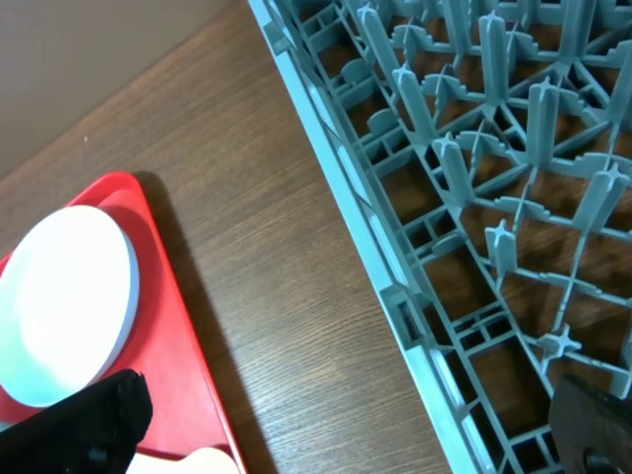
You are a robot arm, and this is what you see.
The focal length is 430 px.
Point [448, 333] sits 25.9cm from the camera.
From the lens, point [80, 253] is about 43.8cm away.
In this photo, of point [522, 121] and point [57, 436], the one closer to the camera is point [57, 436].
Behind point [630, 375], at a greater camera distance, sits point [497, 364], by 4.2cm.
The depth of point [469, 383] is 24.9cm.
